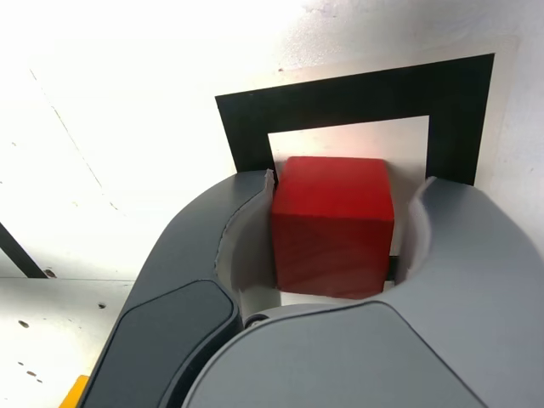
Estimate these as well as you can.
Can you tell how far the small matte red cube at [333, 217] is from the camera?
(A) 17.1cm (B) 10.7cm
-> B
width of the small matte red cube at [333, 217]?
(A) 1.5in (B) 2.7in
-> A
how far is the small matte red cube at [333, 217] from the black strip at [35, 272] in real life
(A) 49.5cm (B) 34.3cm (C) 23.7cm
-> C
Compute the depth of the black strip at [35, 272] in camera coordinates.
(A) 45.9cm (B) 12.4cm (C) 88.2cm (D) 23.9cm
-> D
